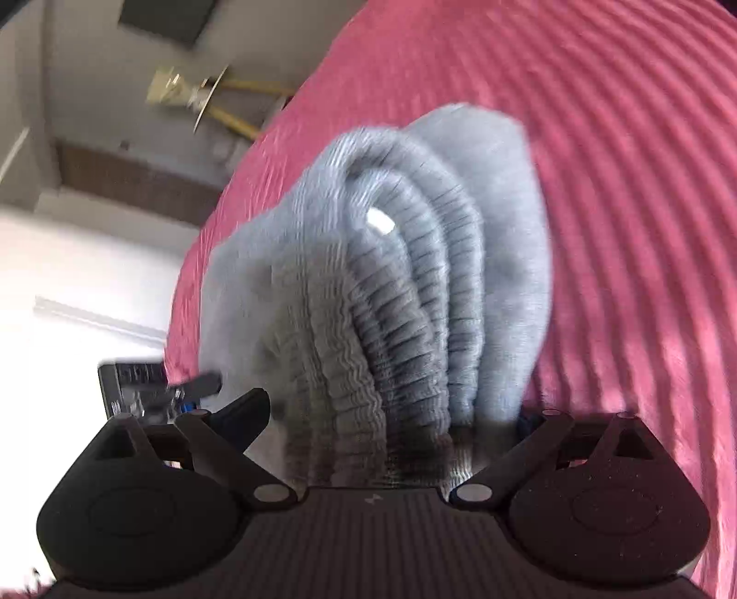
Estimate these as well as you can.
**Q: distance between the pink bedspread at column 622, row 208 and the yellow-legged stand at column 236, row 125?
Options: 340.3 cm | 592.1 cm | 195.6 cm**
195.6 cm

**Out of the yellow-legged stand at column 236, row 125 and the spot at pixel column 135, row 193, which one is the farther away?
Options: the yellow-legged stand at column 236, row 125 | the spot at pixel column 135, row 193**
the spot at pixel column 135, row 193

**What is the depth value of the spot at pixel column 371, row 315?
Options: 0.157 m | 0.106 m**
0.106 m

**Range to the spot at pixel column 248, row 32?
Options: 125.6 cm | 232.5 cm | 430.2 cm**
125.6 cm

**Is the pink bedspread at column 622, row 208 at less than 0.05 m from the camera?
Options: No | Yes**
No

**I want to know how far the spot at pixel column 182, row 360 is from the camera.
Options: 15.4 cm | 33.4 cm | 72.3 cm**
72.3 cm

